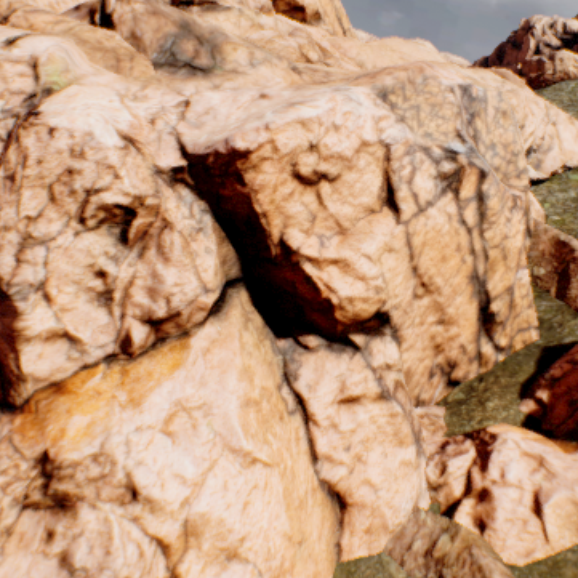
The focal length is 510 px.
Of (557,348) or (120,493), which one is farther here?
(557,348)

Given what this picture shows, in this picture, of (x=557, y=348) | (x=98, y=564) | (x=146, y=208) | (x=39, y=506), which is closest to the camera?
(x=98, y=564)

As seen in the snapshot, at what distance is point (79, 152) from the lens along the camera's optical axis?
18.9 metres

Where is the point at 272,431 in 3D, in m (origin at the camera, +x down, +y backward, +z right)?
(4.83, -19.06, -0.42)

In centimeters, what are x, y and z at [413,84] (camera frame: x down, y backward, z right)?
(-988, -2299, 599)

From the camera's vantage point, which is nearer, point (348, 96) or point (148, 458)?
point (148, 458)

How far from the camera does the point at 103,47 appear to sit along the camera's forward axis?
26.0 meters

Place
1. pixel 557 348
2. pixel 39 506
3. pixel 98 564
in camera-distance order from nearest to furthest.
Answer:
pixel 98 564, pixel 39 506, pixel 557 348

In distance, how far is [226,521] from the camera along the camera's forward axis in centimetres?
1662

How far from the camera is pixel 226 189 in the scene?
19.3 m

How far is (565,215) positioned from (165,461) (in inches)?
1325

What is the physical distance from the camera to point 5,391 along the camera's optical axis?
1934 cm

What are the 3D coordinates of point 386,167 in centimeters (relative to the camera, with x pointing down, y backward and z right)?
(-507, -2041, 406)

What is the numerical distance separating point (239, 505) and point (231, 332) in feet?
19.5

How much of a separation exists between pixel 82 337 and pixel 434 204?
14.2 m

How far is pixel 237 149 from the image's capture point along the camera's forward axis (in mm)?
18082

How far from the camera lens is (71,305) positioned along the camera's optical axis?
18892 millimetres

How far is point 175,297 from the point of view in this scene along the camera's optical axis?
19.0 metres

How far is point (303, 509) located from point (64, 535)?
713 centimetres

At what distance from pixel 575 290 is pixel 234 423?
22561 millimetres

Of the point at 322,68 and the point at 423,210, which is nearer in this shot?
the point at 423,210

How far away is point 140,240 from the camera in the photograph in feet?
61.6

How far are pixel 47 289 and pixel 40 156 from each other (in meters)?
4.76
